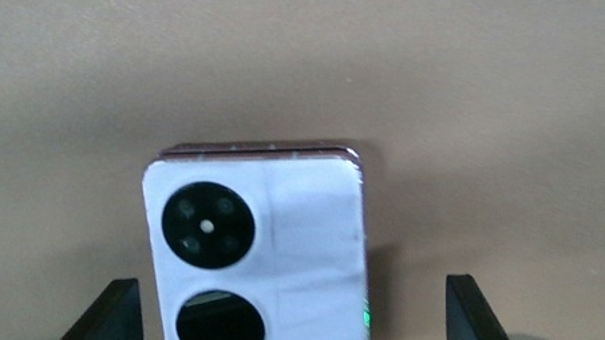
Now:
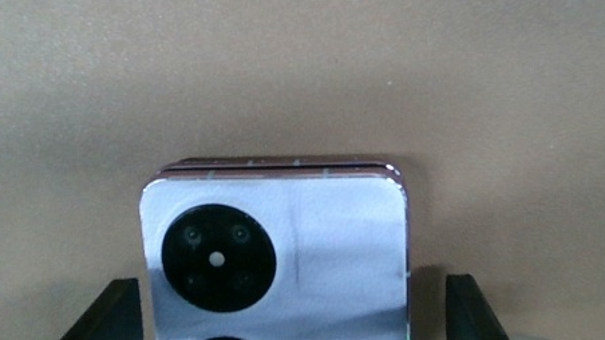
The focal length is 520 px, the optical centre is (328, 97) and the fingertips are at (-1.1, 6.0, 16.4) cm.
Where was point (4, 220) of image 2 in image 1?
[29, 196]
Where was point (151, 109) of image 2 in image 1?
[152, 100]
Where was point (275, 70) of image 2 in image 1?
[261, 60]
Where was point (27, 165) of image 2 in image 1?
[47, 150]
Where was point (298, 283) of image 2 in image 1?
[274, 245]
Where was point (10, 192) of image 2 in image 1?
[32, 173]
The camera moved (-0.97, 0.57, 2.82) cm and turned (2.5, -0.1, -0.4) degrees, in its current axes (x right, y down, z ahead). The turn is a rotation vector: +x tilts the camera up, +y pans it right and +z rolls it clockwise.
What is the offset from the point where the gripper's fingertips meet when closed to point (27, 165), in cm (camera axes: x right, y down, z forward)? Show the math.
Match in image 1: (47, 150)
Lens distortion: small
With the camera's turn undone = (47, 150) rotated by (-2.5, 0.1, 0.4) degrees = (46, 171)
Disparity in x = 46 - 27 = 19 px
Pixels from centre = 46 - 328 = -282 px
Depth = (focal length * move right - pixels from centre * move ahead) / disparity = (520 * (-0.97) - (-282) * 2.82) / 19 = (-504.4 - (-795.24)) / 19 = 290.84 / 19 = 15.3 cm
Right of the camera = (x - centre x) * depth / focal length = (27 - 328) * 15.3 / 520 = -8.9 cm
Down from the camera = (y - centre y) * depth / focal length = (165 - 97) * 15.3 / 520 = 2.0 cm
From the fingertips = (right, down, depth) - fingertips = (-8.9, 2.0, 15.3) - (-1.1, 6.0, 16.4) = (-7.8, -4.0, -1.1) cm
Would closing now pinch that exact spot? no
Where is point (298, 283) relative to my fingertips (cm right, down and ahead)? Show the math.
Match in image 1: (274, 245)
Lens distortion: small
With the camera's turn undone = (274, 245) rotated by (-2.5, 0.1, 0.4) degrees = (273, 269)
Disparity in x = 273 - 298 = -25 px
Pixels from centre = 273 - 328 = -55 px
Depth = (focal length * move right - pixels from centre * move ahead) / disparity = (520 * (-0.97) - (-55) * 2.82) / (-25) = (-504.4 - (-155.1)) / (-25) = -349.3 / (-25) = 14.0 cm
Right of the camera = (x - centre x) * depth / focal length = (298 - 328) * 14.0 / 520 = -0.8 cm
Down from the camera = (y - centre y) * depth / focal length = (283 - 97) * 14.0 / 520 = 5.0 cm
From the fingertips = (right, down, depth) - fingertips = (-0.8, 5.0, 14.0) - (-1.1, 6.0, 16.4) = (0.3, -1.0, -2.4) cm
Would closing now pinch that exact spot? maybe
